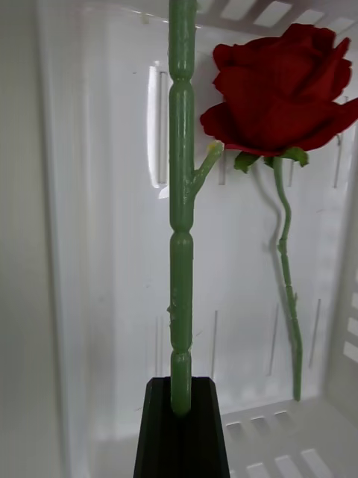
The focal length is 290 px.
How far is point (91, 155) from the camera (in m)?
0.202
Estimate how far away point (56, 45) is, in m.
0.185
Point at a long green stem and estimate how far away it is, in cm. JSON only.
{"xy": [286, 231], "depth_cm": 25.0}
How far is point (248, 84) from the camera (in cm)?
16.9
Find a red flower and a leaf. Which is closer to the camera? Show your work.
Red flower: at (257, 103), depth: about 17.0 cm
Leaf: at (242, 161), depth: about 21.1 cm
Depths: 17.0 < 21.1
Closer: red flower
